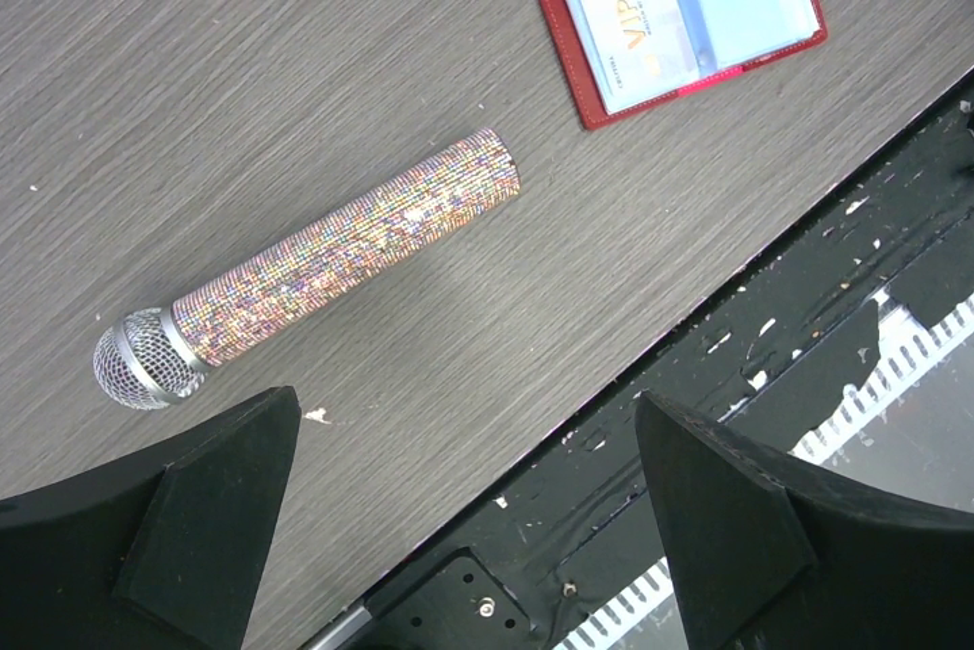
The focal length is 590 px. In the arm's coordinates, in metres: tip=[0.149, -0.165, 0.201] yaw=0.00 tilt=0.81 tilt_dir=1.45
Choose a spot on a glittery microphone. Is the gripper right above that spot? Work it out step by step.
Glittery microphone: pixel (167, 344)
Going straight down, the gripper lands at: (427, 337)
Error right in the image ≈ -0.126 m
Error up in the image ≈ 0.001 m
Image right, in the arm's axes = (cos(yaw), sin(yaw)) = (cos(0.00), sin(0.00)) = (1.000, 0.000)
Image up, in the arm's axes = (-sin(yaw), cos(yaw)) = (0.000, 1.000)
Move = error right × image right + error up × image up = -0.126 × (1.000, 0.000) + 0.001 × (0.000, 1.000) = (-0.126, 0.001) m
Target = tip + move = (0.149, -0.165) + (-0.126, 0.001) = (0.023, -0.164) m
Distance to move = √((-0.126)² + 0.001²) = 0.126 m
Lined up (within 0.02 m)? 0.126 ≥ 0.02, so no
